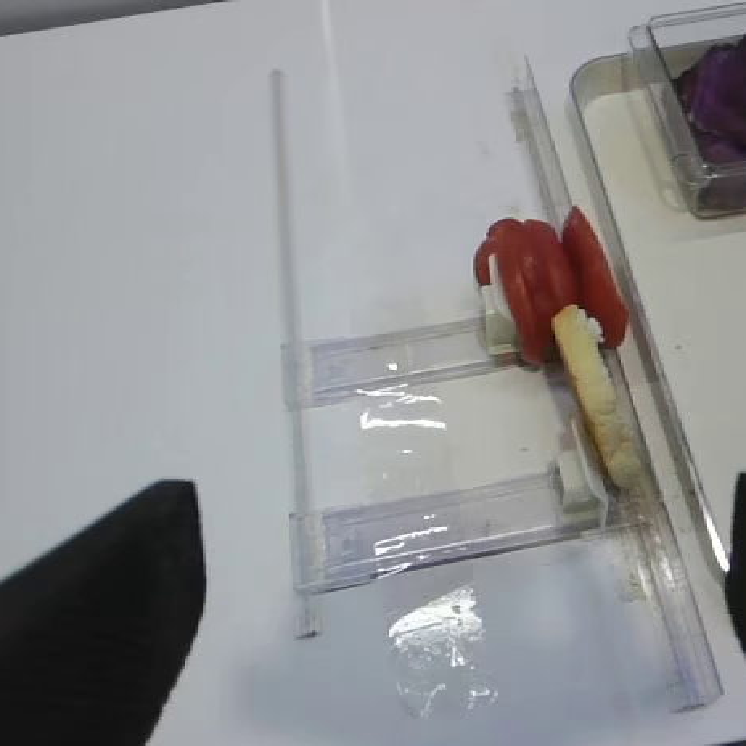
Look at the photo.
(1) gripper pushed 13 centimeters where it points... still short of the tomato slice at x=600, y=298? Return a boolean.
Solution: True
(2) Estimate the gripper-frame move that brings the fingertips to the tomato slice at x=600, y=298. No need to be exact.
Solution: Right 7 centimeters, down 5 centimeters and forward 27 centimeters
